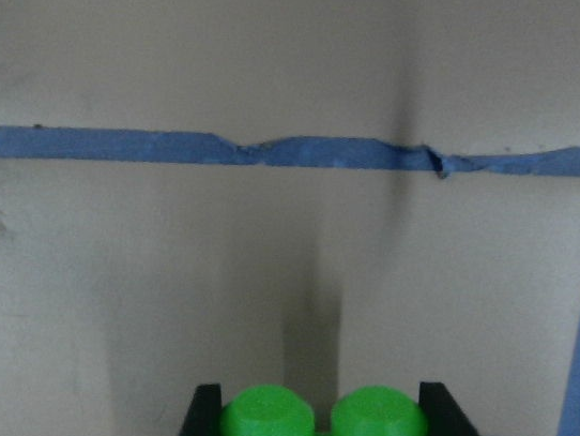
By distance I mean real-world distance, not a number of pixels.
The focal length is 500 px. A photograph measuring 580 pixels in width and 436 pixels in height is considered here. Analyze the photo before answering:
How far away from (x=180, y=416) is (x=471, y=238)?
0.12 metres

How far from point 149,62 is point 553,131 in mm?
134

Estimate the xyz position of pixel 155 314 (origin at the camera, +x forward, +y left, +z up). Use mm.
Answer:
(176, 48, -34)

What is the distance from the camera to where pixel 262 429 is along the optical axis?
12.2 cm

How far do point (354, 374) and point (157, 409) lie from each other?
7.5cm

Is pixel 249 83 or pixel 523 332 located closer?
pixel 249 83

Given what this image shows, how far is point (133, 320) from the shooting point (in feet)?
0.58

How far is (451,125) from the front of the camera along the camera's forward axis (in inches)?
6.50

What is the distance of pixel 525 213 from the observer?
0.17 meters

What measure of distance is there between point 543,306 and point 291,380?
9.5 cm

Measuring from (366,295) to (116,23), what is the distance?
12.2 cm

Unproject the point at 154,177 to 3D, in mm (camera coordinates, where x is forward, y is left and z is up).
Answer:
(165, 45, 14)

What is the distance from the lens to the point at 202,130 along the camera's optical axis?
0.16m

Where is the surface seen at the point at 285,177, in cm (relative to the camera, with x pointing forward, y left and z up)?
(16.7, 0.2, 1.4)

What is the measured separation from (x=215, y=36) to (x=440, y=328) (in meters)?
0.13

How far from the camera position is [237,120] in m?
0.16

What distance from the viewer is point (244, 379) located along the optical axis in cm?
18.3

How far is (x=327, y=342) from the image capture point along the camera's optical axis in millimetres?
180

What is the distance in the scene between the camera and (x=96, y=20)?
15.4cm
